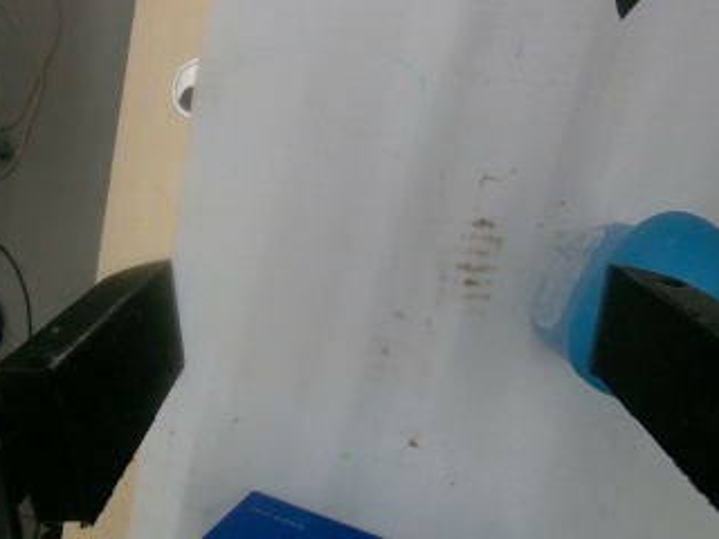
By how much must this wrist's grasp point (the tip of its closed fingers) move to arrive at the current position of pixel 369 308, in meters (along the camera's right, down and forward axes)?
(0.003, 0.024, 0.279)

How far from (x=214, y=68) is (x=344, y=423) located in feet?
1.06

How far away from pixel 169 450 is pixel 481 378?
0.943ft

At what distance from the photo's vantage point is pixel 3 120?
1.30 meters

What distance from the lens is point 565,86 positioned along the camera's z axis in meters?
0.35

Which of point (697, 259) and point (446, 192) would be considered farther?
point (446, 192)

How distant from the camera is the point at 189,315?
0.43 metres

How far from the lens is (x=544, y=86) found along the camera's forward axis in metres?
0.36

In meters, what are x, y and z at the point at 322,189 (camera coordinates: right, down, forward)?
(-0.031, -0.065, 0.398)

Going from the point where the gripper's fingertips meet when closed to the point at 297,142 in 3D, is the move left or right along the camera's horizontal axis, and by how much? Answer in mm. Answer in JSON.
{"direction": "left", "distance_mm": 56}

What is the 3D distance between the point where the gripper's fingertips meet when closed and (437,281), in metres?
0.27

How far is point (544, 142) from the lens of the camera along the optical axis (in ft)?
1.18

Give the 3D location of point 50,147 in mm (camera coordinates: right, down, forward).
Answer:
(-828, -328, 1262)

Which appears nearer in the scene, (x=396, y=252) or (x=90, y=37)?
(x=396, y=252)

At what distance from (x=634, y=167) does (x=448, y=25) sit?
0.17 m

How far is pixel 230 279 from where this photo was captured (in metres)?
0.42

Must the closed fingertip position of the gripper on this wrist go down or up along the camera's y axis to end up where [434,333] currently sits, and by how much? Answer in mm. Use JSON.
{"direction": "down", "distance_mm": 42}

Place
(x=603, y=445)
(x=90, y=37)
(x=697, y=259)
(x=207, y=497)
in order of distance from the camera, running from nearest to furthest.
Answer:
(x=697, y=259)
(x=603, y=445)
(x=207, y=497)
(x=90, y=37)

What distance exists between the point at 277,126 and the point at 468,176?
162mm

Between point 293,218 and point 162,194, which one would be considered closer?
point 293,218

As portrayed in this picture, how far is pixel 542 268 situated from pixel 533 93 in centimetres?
12.8

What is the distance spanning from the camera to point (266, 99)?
16.03 inches

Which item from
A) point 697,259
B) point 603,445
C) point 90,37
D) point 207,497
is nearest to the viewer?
point 697,259

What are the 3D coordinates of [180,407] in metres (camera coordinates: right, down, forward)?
(-0.163, 0.126, 0.435)

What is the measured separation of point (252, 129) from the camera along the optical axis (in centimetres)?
41.1

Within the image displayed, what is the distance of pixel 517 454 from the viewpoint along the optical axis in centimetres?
37.0

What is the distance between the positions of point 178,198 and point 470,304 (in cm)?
26.8
